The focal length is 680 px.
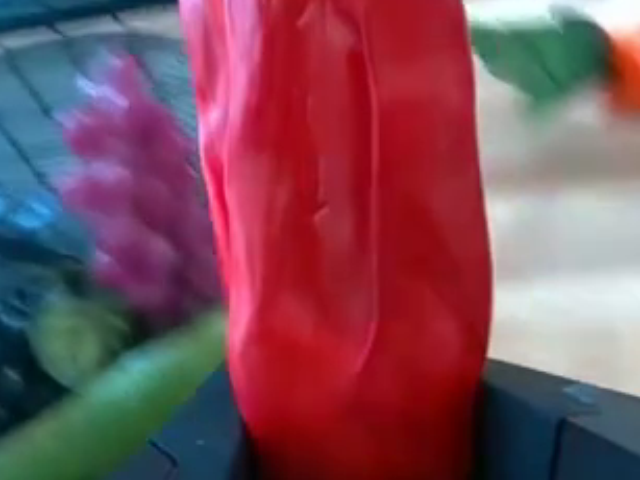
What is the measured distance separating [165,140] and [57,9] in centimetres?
19.3

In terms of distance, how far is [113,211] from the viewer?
0.276 m

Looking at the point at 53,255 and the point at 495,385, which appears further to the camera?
the point at 53,255

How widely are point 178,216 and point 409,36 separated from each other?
0.226 metres

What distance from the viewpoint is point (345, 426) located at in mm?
76

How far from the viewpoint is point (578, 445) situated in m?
0.062

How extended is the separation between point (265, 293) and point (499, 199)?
277mm

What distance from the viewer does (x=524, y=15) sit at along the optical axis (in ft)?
1.210

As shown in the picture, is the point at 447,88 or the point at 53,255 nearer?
the point at 447,88

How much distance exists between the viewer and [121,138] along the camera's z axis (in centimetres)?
28.1

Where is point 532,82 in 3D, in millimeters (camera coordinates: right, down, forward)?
(91, -68, 300)

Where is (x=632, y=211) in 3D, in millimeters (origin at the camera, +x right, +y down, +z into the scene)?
(145, -13, 325)

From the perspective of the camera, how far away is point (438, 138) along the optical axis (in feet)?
0.249

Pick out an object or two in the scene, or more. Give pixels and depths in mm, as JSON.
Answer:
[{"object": "red pepper", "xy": [336, 243], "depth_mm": 75}]

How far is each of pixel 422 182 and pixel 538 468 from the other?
0.032 meters

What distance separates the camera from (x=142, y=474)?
0.063 metres

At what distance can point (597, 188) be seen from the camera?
1.081 ft
